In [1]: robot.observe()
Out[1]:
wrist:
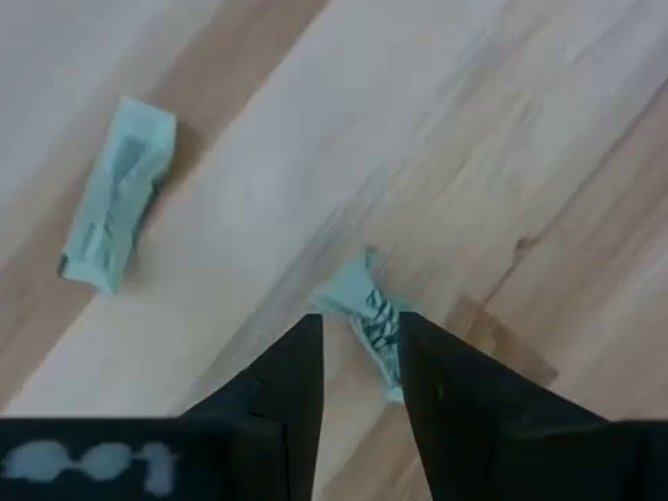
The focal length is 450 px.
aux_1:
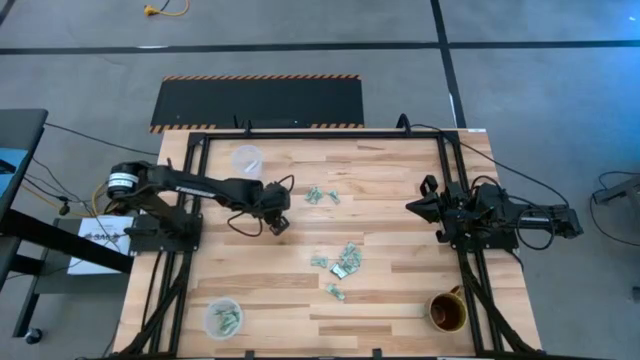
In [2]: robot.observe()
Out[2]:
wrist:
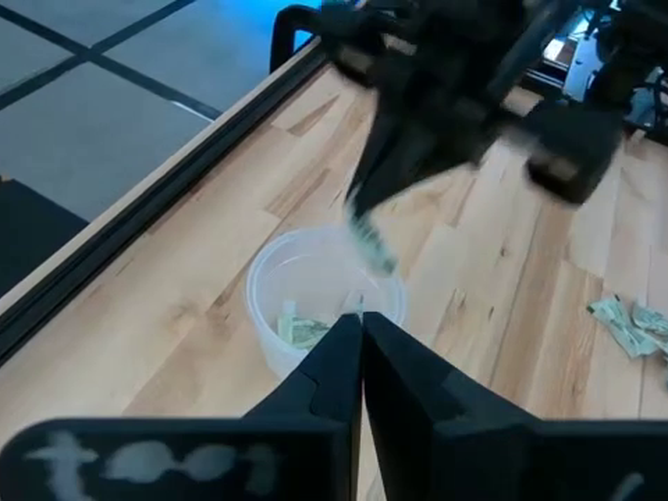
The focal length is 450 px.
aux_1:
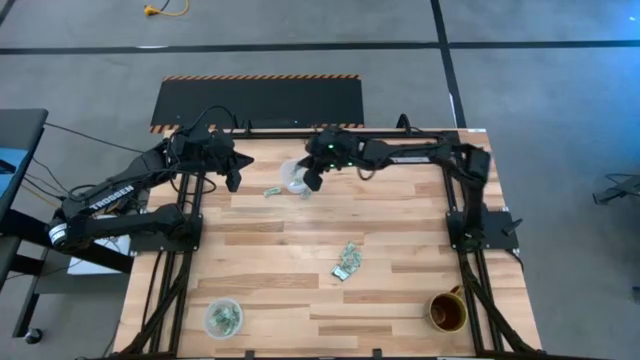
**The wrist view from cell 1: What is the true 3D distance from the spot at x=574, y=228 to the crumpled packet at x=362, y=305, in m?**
0.070 m

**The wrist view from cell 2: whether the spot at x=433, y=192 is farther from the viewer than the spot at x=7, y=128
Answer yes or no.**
no

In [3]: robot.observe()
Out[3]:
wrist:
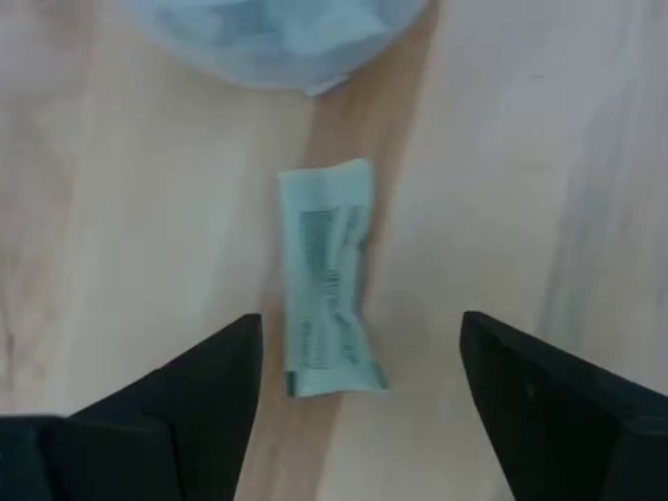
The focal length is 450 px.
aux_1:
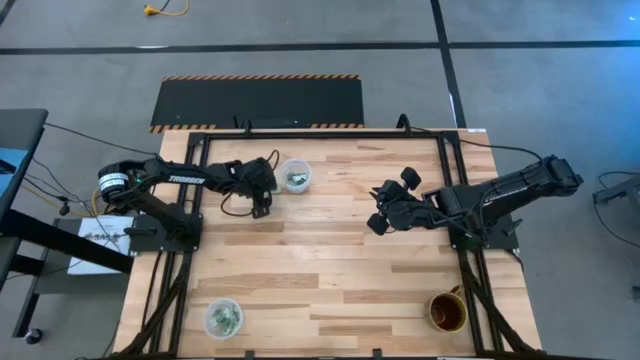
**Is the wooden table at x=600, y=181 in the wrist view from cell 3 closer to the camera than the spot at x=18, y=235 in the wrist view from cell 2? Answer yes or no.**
yes

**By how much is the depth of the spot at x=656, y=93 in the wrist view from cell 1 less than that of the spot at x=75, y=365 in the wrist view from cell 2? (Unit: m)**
0.182 m

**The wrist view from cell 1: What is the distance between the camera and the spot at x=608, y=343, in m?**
0.142 m

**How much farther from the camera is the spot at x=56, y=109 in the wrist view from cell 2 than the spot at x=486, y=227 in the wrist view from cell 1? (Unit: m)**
1.626 m

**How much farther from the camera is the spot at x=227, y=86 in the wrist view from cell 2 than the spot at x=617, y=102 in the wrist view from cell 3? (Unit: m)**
1.904 m

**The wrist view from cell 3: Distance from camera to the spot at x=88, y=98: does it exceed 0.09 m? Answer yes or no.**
yes

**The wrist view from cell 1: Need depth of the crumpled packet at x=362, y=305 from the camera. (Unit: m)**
0.142 m

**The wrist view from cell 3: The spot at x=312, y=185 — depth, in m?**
0.123 m

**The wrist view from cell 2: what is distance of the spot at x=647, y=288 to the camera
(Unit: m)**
0.461 m

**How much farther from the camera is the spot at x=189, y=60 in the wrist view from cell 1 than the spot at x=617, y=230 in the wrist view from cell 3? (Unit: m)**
0.030 m

